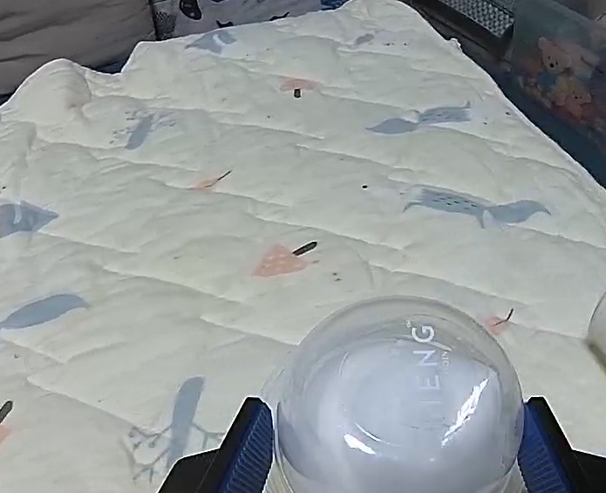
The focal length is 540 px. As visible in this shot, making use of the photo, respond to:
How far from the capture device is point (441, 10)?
137.2cm

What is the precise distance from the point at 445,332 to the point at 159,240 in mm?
218

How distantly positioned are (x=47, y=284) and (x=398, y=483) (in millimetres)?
244

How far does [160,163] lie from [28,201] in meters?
0.098

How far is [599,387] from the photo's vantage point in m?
0.219

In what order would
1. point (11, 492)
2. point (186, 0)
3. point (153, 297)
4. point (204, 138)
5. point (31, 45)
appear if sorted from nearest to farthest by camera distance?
point (11, 492) → point (153, 297) → point (204, 138) → point (31, 45) → point (186, 0)

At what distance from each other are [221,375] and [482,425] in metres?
0.150

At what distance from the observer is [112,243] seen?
0.304 meters

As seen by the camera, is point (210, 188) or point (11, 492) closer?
point (11, 492)

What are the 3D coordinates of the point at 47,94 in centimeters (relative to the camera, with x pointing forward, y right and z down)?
(43.4, -23.5, -13.6)

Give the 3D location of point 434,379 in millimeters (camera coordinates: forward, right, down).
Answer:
(113, 28, 29)

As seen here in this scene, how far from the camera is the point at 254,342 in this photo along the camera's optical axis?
0.248 meters

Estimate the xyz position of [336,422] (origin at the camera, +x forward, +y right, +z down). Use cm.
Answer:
(11.0, 0.6, 3.7)

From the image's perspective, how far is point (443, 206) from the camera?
0.318 metres

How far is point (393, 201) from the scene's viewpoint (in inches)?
12.75

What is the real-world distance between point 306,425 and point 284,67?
0.396 meters

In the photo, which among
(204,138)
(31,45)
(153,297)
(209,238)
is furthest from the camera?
(31,45)

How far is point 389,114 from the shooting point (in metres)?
0.404

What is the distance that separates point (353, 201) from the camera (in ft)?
1.065

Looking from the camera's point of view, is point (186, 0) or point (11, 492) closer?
point (11, 492)

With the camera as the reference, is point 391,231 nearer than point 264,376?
No

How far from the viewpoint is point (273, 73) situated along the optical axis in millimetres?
451

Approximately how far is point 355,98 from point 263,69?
9.1cm
